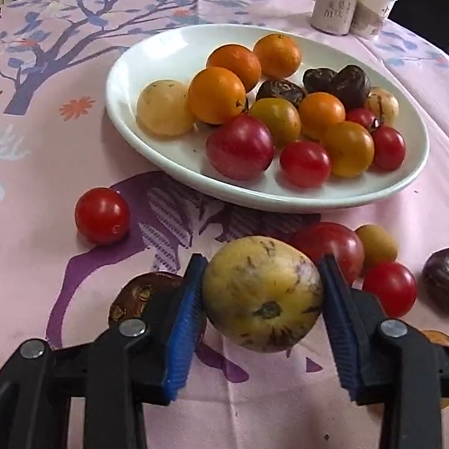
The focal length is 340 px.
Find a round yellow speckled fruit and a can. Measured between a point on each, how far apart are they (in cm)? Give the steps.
Round yellow speckled fruit: at (263, 293), depth ≈ 9.5 cm
Can: at (335, 5), depth ≈ 47.2 cm
Difference across the image ≈ 32.5 cm
Depth difference = 47.2 - 9.5 = 37.7 cm
Straight-line distance = sqrt(difference across the image^2 + depth difference^2) = sqrt(32.5^2 + 37.7^2) = 49.8 cm
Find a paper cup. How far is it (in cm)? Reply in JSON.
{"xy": [372, 10], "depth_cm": 48.6}
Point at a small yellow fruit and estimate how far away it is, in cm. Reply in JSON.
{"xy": [378, 243], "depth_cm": 17.4}
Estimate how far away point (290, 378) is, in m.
0.135
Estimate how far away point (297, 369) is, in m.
0.139
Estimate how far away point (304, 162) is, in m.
0.202
